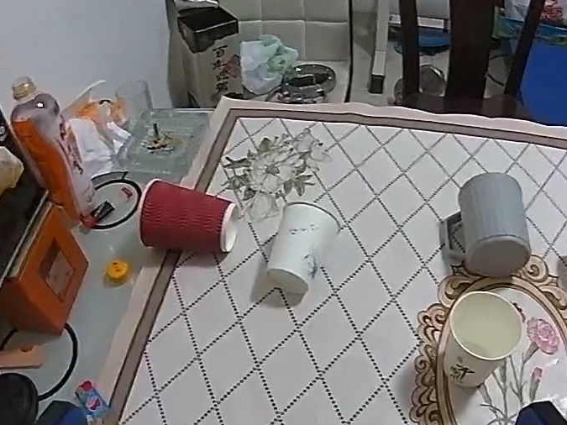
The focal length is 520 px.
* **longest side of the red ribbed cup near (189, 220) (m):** 0.117
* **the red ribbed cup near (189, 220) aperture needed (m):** 0.074
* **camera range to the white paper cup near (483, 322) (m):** 0.462
